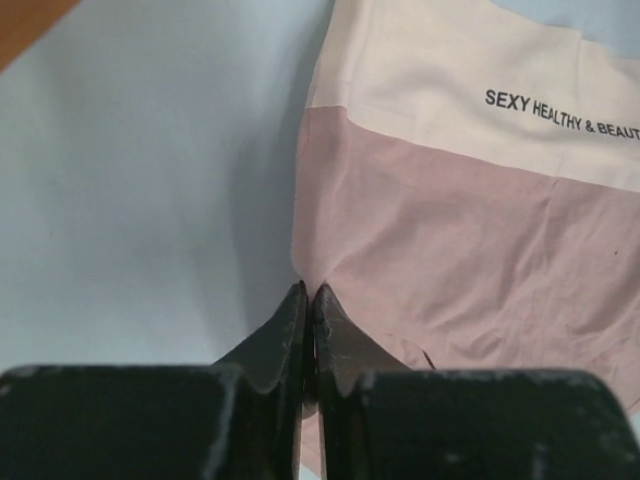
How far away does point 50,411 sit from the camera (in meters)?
0.032

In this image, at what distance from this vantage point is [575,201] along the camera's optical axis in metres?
0.241

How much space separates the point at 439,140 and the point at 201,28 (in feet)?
0.381

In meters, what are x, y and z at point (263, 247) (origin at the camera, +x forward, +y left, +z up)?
(0.187, 0.025, -0.003)

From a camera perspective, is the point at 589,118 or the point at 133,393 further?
the point at 589,118

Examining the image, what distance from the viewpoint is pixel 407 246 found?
0.206m

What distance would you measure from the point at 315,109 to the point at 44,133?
10.4 cm

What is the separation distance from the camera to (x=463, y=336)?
0.749ft

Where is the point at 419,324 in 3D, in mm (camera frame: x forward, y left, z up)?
(216, -50, -43)

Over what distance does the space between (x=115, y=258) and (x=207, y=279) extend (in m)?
0.038

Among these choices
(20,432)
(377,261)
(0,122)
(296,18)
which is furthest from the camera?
(377,261)

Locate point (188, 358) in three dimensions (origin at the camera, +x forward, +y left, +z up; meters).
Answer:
(0.186, 0.058, -0.052)

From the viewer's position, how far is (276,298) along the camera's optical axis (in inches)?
7.63

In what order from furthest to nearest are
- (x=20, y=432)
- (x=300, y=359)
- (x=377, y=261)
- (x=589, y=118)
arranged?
1. (x=589, y=118)
2. (x=377, y=261)
3. (x=300, y=359)
4. (x=20, y=432)

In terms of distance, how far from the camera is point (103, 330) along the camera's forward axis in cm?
17.2

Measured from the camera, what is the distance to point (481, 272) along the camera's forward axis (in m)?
0.226

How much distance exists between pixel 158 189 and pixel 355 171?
8.4cm

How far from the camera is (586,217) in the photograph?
0.808 feet

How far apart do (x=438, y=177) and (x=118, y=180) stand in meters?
0.143

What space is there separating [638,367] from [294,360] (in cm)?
30.3

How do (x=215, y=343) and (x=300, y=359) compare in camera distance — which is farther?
(x=215, y=343)

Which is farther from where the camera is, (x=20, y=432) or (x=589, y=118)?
(x=589, y=118)

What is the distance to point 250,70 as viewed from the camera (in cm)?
17.1
